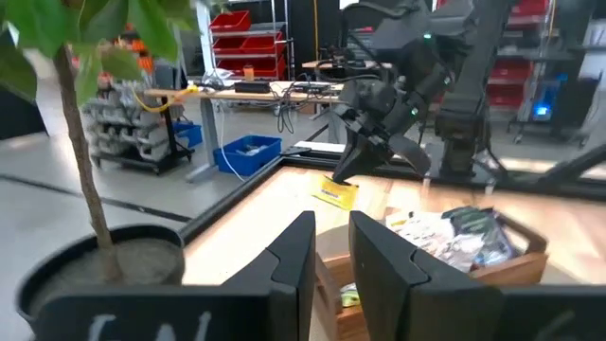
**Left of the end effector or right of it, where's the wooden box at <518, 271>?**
right

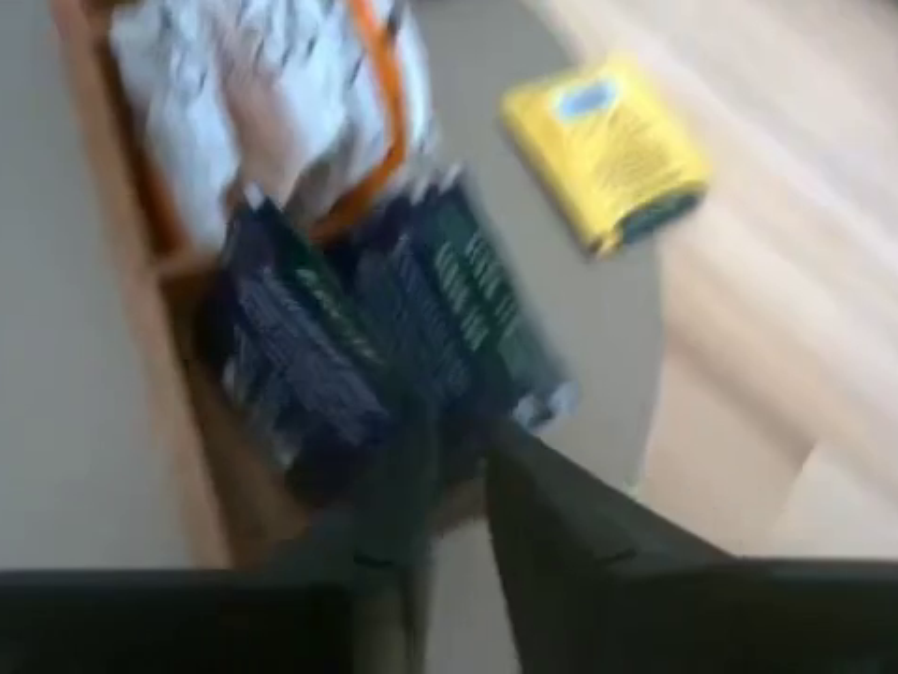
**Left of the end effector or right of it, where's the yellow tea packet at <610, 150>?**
right

